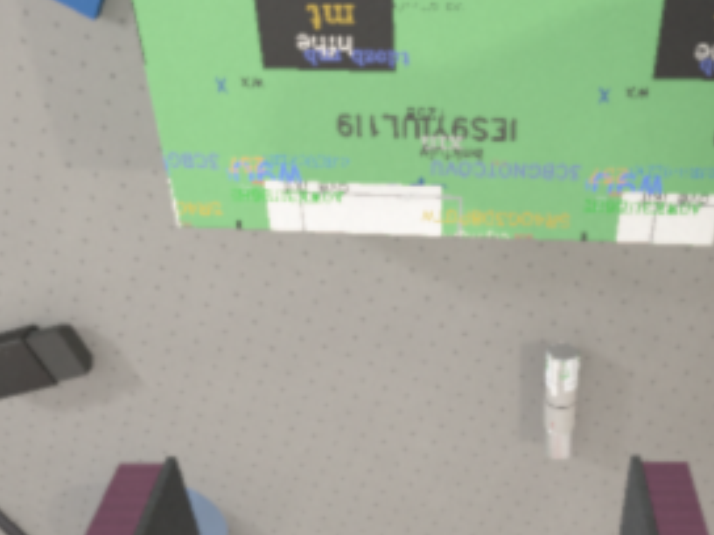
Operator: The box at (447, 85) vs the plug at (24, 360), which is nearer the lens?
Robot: The box.
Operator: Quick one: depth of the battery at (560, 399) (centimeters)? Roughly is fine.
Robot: Approximately 26 cm.
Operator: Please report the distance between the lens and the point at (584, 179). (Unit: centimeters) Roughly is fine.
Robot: 19 cm or so.
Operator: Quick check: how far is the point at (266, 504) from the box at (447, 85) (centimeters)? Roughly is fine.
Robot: roughly 20 cm
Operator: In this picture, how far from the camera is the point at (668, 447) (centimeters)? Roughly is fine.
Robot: The camera is 28 cm from the point at (668, 447).
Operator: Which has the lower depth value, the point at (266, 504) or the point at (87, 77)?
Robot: The nearer one is the point at (87, 77).
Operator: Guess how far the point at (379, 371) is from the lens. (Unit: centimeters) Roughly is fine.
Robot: The camera is 28 cm from the point at (379, 371).
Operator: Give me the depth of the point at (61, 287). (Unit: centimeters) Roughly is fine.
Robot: It's roughly 28 cm from the lens.
